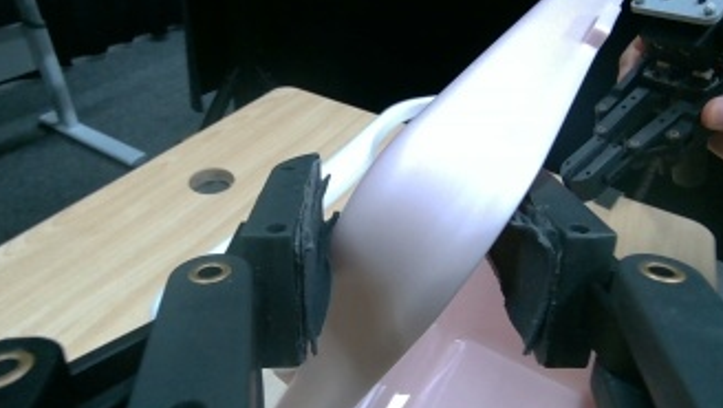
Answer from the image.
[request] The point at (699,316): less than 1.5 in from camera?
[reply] no
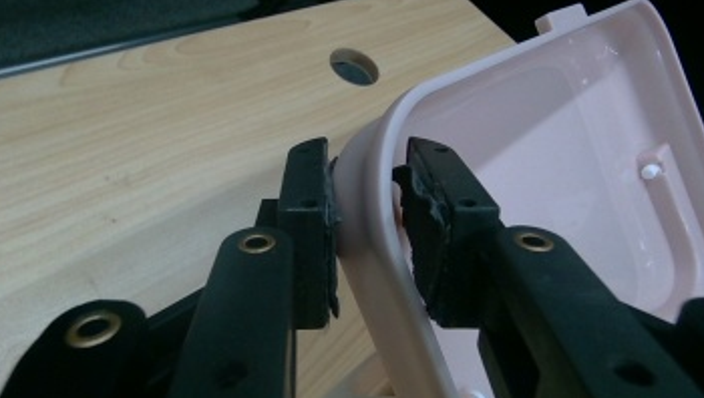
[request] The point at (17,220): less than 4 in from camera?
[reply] no
